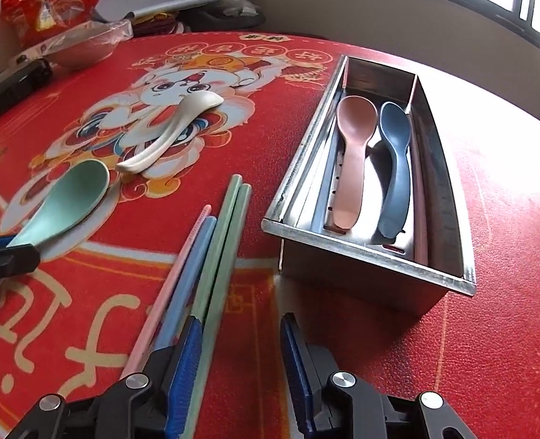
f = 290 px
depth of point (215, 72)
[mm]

349 millimeters

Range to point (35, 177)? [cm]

21.3 centimeters

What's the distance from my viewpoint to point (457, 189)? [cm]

14.1 centimeters

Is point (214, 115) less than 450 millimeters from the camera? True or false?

true

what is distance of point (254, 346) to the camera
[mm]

123 millimeters

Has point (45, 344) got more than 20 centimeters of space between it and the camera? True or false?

false

